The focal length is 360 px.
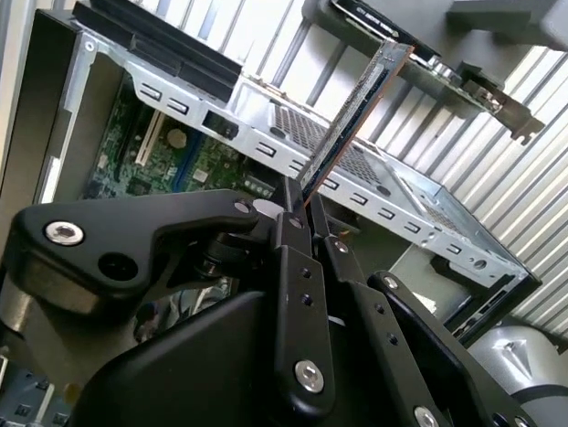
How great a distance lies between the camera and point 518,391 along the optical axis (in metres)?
0.46

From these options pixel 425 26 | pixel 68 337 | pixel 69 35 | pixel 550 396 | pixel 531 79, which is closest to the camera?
pixel 68 337

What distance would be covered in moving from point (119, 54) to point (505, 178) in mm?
409

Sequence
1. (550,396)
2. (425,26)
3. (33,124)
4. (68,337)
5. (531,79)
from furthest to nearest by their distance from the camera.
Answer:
1. (550,396)
2. (531,79)
3. (425,26)
4. (33,124)
5. (68,337)

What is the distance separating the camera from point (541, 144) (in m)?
0.39

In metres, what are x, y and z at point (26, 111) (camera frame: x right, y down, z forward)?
(-0.140, -0.056, 0.193)

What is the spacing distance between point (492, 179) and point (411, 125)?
4.82 inches

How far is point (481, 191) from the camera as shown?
41.8cm

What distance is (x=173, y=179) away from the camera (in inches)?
15.10

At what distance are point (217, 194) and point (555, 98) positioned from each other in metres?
0.41

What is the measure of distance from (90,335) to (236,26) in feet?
1.06

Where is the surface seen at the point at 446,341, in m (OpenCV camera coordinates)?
(0.044, 0.034, 0.097)

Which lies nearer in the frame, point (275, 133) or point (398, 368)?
point (398, 368)

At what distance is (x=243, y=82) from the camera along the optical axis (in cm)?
29.0

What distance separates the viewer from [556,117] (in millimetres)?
379

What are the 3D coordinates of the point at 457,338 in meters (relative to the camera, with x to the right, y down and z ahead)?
(0.144, 0.104, 0.299)

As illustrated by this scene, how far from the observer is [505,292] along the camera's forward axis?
278 mm

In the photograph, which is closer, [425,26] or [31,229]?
[31,229]

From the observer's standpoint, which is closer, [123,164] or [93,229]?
[93,229]

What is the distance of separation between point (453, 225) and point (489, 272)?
0.290ft

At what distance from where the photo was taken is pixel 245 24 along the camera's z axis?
0.32 m

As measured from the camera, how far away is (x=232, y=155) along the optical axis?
0.38 meters

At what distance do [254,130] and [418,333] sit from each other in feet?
0.46
